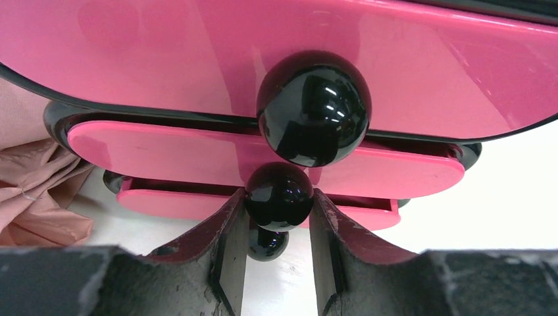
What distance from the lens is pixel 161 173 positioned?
0.451 ft

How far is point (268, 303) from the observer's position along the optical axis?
0.19m

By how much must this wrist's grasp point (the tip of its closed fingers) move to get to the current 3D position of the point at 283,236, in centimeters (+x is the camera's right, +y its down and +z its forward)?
(0.2, 2.4, 0.9)

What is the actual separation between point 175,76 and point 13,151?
14.6cm

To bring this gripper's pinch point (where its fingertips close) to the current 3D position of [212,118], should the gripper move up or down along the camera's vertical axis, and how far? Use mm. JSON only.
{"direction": "up", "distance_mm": 33}

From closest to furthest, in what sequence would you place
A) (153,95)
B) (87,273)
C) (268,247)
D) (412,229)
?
1. (87,273)
2. (153,95)
3. (268,247)
4. (412,229)

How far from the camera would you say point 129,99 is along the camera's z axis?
0.09 meters

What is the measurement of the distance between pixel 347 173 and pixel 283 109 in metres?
0.07

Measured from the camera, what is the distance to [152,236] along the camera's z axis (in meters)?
0.20

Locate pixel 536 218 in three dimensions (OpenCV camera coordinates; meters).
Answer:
(0.229, 0.054, 0.255)

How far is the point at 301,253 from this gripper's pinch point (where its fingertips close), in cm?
7.9

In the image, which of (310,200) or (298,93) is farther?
(310,200)

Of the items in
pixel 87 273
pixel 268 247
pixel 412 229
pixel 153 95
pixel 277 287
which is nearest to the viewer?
pixel 87 273

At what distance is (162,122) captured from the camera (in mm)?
108

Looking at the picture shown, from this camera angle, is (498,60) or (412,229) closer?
(498,60)

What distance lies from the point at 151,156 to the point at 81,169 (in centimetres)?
8.1

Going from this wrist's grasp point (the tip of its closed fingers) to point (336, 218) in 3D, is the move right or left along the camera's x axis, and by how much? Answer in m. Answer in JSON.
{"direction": "right", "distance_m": 0.021}

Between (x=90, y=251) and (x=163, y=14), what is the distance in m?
0.06

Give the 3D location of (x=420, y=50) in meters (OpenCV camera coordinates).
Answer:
(0.035, -0.028, 0.072)

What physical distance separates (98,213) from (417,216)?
24.5 centimetres

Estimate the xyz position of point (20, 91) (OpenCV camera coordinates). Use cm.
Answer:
(-13.1, -3.3, 14.0)

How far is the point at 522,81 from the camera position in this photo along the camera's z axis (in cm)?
8.3

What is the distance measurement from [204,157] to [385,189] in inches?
3.66

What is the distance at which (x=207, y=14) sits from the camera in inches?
2.54

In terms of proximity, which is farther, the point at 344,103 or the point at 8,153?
the point at 8,153

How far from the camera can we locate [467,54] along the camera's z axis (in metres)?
0.07

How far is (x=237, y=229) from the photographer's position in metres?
0.10
